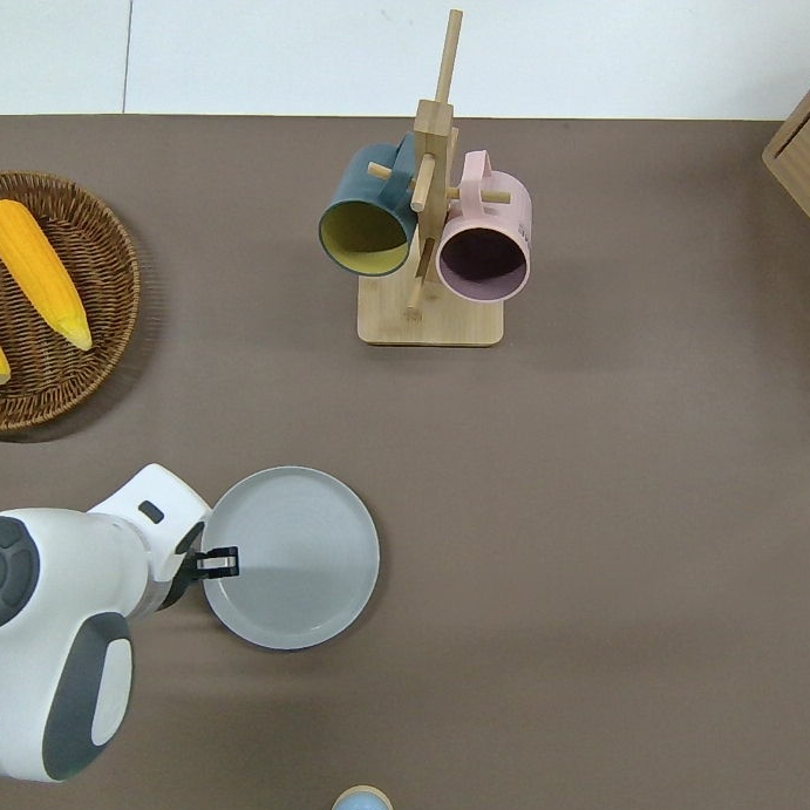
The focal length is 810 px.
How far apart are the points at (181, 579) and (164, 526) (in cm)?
7.6
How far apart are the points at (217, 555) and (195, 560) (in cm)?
3.9
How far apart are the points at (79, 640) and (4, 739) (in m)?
0.069
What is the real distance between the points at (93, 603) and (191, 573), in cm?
16.8
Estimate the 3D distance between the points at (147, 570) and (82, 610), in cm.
8.2
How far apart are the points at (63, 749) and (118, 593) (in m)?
0.108
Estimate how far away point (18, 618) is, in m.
0.485
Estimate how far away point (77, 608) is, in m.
0.526
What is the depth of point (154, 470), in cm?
65.1
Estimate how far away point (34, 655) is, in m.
0.500
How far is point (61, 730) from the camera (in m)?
0.509
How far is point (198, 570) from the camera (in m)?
0.722
